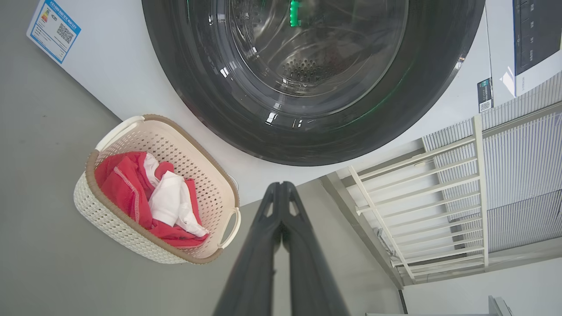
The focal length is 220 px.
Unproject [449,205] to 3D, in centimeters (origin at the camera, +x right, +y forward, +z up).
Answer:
(137.5, 172.3, -31.6)

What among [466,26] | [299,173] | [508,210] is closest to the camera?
[466,26]

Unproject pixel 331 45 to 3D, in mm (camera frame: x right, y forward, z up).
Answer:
(93, 401, 230)

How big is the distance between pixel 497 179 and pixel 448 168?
1.840ft

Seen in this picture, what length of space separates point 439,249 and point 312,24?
2.43m

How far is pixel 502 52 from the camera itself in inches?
13.91

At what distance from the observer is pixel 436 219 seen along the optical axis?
183.5 centimetres

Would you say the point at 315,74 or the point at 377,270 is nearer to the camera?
the point at 315,74

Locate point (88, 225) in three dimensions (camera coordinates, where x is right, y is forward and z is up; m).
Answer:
(-0.385, 0.406, -0.117)

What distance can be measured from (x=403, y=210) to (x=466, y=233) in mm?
637

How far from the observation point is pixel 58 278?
1.108ft

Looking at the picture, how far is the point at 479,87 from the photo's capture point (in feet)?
1.28

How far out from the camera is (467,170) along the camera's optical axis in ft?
4.85

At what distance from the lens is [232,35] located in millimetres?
415

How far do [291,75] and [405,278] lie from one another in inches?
97.17

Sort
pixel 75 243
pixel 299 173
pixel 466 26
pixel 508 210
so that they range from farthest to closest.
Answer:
1. pixel 508 210
2. pixel 299 173
3. pixel 75 243
4. pixel 466 26

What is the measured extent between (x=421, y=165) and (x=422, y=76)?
57.24 inches

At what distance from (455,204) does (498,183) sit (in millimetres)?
393

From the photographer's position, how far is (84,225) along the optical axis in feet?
1.32

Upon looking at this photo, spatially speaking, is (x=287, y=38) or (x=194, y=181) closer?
(x=287, y=38)

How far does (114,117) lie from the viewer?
0.54m

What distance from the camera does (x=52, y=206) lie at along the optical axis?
1.214 ft
